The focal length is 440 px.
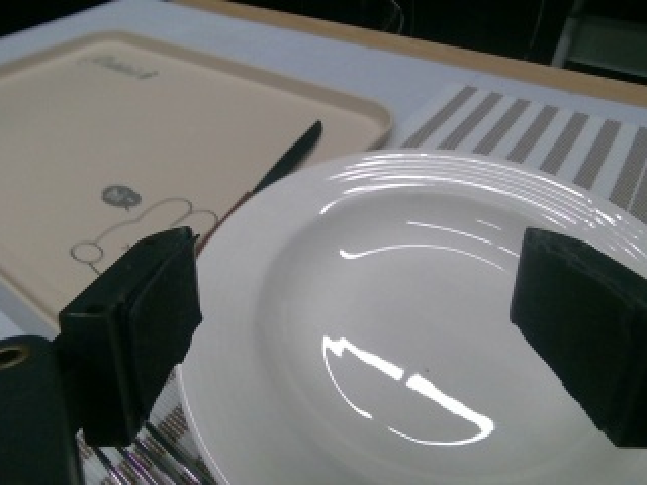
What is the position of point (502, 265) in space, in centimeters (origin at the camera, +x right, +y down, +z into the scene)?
(9.0, 1.2, 22.2)

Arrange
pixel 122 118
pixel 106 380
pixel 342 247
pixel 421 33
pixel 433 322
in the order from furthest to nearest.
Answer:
1. pixel 421 33
2. pixel 122 118
3. pixel 342 247
4. pixel 433 322
5. pixel 106 380

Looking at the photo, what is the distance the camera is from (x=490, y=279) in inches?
8.66

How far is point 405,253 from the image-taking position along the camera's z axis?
229 millimetres

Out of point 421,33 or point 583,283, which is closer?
point 583,283

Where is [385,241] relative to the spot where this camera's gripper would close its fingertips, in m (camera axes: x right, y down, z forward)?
(0.024, -0.007, 0.119)

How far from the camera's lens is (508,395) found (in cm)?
17.9

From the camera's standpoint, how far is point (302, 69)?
424mm

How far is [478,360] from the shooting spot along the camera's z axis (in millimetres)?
191

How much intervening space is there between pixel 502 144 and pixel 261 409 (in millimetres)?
258

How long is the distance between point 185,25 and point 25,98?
0.215 meters

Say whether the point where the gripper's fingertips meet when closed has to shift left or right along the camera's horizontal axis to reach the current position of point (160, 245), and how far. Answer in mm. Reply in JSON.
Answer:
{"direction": "left", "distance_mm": 40}

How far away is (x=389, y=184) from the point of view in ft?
0.786

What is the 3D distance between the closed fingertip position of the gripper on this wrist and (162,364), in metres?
0.052

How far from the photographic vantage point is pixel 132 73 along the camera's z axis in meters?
0.424

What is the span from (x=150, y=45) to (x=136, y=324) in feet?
1.564

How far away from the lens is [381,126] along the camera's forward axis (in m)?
0.331

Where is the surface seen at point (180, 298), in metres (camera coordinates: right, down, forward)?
(-0.028, 0.011, 0.086)

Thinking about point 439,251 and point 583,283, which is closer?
point 583,283

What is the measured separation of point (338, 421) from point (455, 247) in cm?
11.2

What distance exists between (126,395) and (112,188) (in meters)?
0.254

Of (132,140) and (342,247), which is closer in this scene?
(342,247)

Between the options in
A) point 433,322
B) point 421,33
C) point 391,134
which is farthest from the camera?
point 421,33

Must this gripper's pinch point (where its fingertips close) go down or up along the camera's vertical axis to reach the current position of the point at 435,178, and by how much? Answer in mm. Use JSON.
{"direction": "up", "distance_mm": 41}

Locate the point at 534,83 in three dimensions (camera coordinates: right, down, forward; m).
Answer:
(0.199, -0.149, 0.412)

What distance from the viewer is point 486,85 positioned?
38.7cm

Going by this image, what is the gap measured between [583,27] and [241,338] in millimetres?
1648
